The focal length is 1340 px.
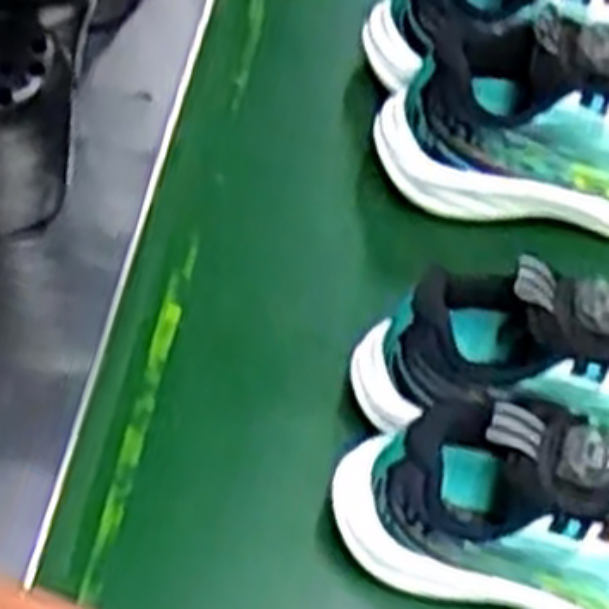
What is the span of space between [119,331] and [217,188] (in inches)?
4.56

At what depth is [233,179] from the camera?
0.797 m

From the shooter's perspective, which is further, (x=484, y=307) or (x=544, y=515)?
(x=484, y=307)

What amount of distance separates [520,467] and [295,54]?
1.153ft

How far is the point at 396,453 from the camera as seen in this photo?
2.024ft

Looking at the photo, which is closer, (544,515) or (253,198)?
(544,515)

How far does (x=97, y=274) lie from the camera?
79.9cm

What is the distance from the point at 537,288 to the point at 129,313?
0.762ft

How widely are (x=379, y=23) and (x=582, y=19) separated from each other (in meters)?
0.123

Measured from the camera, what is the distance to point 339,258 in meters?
0.786

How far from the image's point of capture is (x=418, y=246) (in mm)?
786

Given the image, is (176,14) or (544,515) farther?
(176,14)

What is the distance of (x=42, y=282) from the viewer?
2.645 feet

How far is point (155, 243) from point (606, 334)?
0.270 metres

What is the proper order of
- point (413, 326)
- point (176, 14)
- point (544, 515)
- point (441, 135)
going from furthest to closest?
point (176, 14) → point (441, 135) → point (413, 326) → point (544, 515)

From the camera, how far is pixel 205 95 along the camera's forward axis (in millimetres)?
811

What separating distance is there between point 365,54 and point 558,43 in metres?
0.136

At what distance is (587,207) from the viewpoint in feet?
2.499

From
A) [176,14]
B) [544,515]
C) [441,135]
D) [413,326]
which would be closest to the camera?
[544,515]

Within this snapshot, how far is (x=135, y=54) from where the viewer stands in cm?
81.3

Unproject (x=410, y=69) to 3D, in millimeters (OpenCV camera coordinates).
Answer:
(62, -139, 814)

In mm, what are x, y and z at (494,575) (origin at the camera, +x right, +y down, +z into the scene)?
(89, 127, 623)

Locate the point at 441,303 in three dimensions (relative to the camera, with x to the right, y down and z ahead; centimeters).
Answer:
(6.5, 0.0, 64.9)
